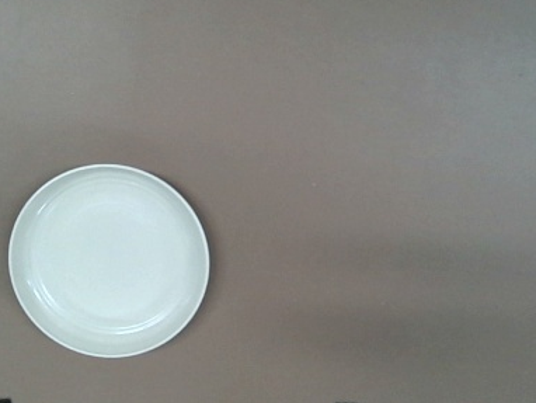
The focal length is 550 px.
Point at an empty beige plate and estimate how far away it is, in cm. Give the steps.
Position in the image: (108, 260)
Endpoints: (9, 261), (209, 261)
Apparent size = 209 - 9 = 200 px
Real size ≈ 20.0 cm
Distance = focal length · real size / apparent size = 550 · 20.0 / 200 = 55.0 cm
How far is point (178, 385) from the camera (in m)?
0.586
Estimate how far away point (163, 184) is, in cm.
52.3
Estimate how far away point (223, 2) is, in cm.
51.4
